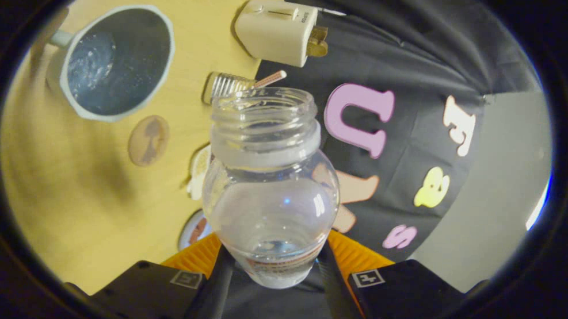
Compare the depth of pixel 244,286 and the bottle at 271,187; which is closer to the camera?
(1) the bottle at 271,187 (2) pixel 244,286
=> 1
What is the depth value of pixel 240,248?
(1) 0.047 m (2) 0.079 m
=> 2
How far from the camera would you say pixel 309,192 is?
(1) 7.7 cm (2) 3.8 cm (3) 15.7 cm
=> 1
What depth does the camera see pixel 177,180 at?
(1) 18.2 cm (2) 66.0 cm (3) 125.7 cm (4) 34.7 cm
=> 4
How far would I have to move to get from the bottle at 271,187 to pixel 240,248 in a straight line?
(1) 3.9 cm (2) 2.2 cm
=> 1
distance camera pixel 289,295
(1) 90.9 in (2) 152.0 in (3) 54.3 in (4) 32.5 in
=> 4
